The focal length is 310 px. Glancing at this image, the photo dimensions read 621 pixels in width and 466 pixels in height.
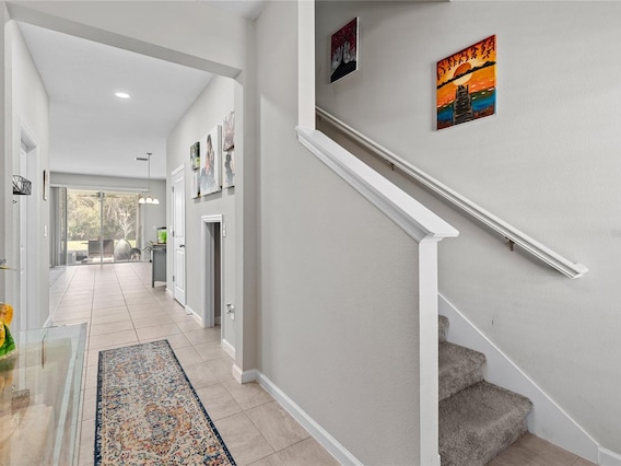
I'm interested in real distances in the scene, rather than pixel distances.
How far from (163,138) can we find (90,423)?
532 centimetres

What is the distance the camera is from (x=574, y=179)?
183 cm

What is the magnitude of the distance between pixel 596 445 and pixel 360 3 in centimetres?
376

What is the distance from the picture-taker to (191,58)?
2258 mm

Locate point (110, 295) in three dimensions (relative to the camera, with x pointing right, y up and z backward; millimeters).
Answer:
(-3601, -1134, -5549)

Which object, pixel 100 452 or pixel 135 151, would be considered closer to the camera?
pixel 100 452

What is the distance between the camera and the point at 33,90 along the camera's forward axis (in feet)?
10.3

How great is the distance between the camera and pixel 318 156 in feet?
5.96

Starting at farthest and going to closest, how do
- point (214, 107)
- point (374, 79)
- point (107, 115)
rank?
point (107, 115) > point (214, 107) > point (374, 79)

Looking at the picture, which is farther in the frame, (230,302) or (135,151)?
(135,151)

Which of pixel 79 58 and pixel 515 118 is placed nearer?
pixel 515 118

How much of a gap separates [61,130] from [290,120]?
5.66 meters

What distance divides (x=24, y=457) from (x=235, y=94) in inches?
101

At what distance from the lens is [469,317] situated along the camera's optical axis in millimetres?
2292

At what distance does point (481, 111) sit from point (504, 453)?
2104 mm

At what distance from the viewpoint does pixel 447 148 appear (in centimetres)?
239

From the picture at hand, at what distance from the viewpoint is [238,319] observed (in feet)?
8.44

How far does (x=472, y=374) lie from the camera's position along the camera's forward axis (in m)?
2.10

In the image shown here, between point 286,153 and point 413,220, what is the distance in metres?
1.16

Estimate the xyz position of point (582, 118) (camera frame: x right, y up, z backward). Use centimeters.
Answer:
(150, 63, -179)

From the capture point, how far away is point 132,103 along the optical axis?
169 inches

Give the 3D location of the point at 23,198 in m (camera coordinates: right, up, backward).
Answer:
(-2.92, 0.35, -3.10)

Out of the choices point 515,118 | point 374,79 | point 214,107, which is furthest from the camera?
point 214,107
